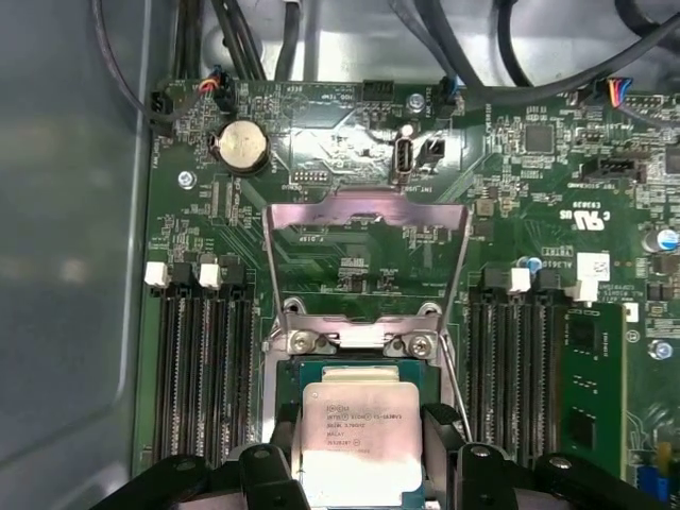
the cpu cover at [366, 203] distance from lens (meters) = 0.173
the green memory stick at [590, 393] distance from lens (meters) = 0.146
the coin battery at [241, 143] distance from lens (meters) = 0.171
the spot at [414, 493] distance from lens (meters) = 0.152
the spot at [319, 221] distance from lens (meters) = 0.173
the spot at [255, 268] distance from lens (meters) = 0.173
